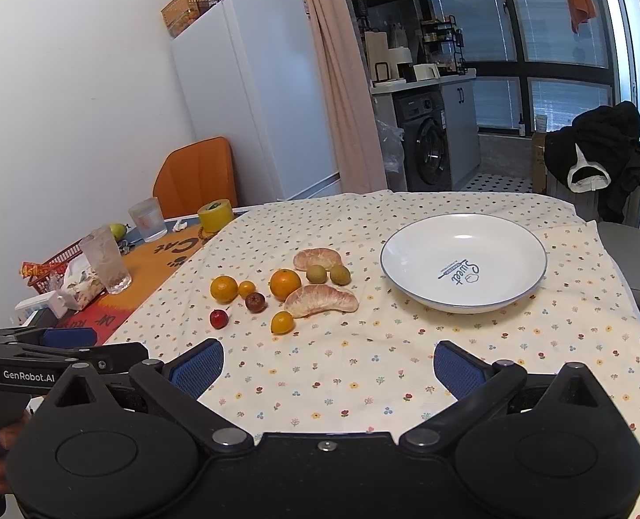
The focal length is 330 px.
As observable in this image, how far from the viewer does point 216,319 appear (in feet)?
1.32

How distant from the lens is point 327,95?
1.25 meters

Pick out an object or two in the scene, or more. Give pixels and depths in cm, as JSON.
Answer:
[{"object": "white plate", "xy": [463, 262], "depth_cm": 40.3}]

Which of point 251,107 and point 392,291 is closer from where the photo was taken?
point 392,291

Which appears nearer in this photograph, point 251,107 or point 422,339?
point 422,339

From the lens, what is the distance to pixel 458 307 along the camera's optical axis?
293 millimetres

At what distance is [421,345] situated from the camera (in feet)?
1.01

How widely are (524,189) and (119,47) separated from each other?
2794 mm

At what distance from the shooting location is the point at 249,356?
0.35 m

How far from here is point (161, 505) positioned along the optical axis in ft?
0.12

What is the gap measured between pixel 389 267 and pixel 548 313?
197 millimetres

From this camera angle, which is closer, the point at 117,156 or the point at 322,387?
the point at 322,387

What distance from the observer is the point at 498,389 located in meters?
0.07

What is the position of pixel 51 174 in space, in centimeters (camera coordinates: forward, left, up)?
(97.7, 110.1, 35.2)

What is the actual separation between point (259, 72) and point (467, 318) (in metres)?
1.08

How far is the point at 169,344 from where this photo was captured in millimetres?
401

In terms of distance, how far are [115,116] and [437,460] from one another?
1.57 metres

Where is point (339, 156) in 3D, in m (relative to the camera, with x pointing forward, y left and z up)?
(1.378, -0.085, 0.446)
